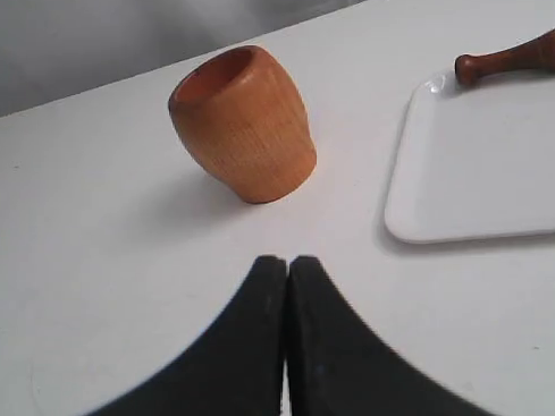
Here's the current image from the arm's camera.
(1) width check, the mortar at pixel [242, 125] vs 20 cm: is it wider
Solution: no
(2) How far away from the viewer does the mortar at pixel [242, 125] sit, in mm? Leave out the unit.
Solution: 408
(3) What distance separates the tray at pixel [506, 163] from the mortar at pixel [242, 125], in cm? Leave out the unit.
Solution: 18.5
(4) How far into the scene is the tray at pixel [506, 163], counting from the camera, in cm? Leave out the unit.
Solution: 38.1
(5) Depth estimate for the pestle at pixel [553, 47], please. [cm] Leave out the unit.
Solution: 42.3
